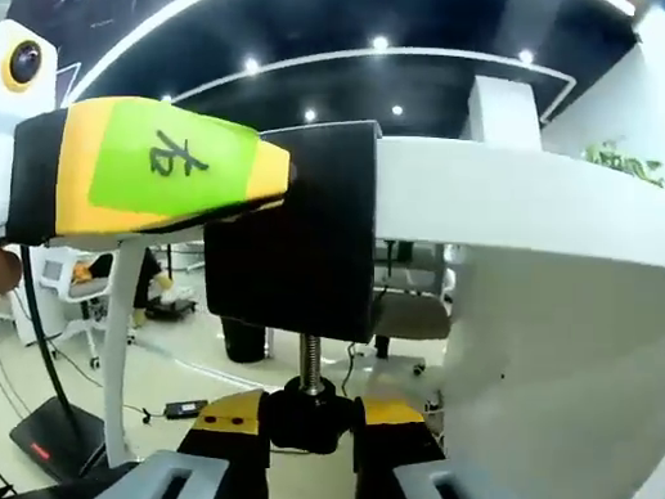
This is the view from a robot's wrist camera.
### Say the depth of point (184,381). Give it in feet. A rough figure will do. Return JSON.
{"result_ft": 3}

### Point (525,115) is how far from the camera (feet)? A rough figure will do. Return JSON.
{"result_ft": 8}

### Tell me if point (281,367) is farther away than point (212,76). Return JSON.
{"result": false}

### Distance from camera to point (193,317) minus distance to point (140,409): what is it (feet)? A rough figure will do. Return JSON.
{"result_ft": 4}

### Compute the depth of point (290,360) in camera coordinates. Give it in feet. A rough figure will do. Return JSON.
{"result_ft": 5}

